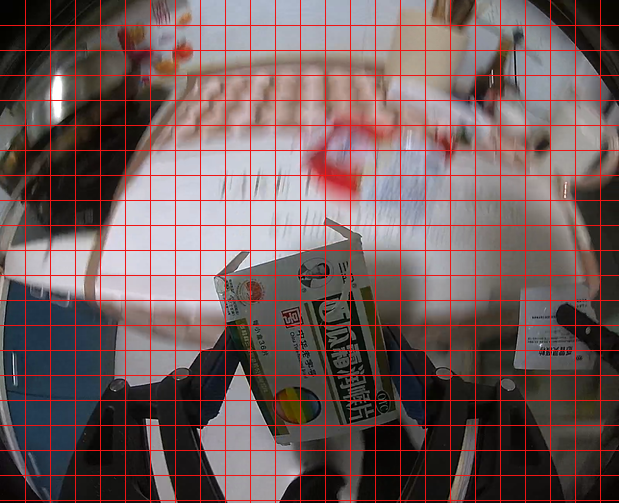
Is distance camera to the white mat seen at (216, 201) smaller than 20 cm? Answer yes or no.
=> no
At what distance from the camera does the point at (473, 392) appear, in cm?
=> about 6.2 cm
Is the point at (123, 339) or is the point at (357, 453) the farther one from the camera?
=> the point at (123, 339)
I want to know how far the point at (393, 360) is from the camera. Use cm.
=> about 9.4 cm
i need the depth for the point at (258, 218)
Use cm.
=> about 31.0 cm
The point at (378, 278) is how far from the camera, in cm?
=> about 27.6 cm
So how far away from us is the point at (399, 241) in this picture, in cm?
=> about 29.6 cm
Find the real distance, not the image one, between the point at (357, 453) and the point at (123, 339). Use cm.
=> about 132.4 cm
